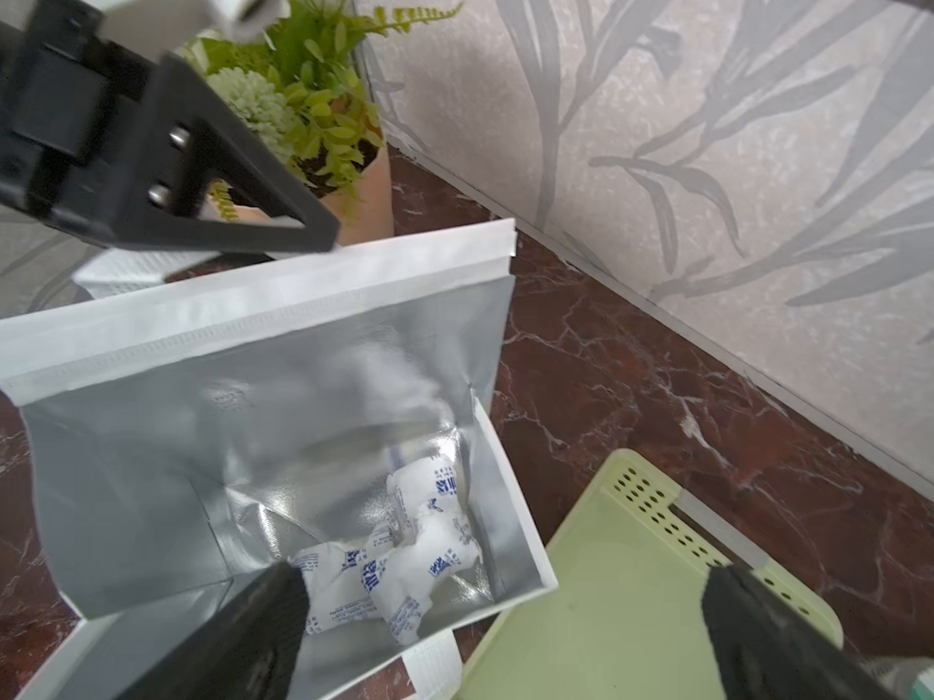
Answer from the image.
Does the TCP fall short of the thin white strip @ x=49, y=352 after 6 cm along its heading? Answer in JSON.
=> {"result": true}
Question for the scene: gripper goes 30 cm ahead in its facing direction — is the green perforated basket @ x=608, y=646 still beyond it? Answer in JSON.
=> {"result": false}
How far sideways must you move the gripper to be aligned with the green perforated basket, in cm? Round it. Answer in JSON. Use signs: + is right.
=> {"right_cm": 9}
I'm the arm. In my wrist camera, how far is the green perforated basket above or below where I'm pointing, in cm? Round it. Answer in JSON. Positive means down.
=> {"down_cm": 32}
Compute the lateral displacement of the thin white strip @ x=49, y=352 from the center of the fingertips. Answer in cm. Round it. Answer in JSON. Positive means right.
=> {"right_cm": -18}
